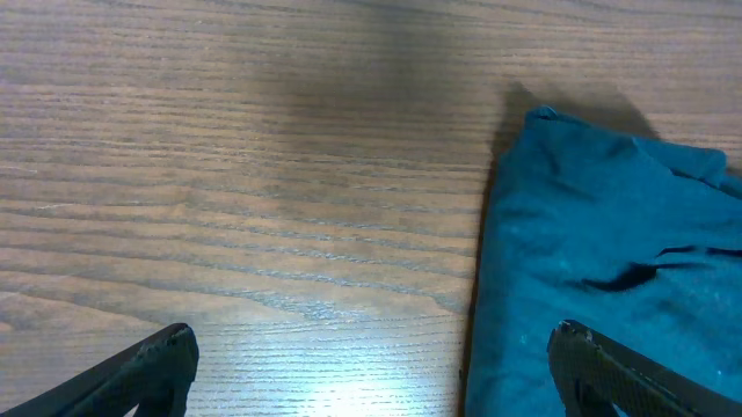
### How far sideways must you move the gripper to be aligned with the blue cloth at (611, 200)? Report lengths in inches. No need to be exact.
right 5 inches

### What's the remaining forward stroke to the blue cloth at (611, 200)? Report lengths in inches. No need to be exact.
4 inches

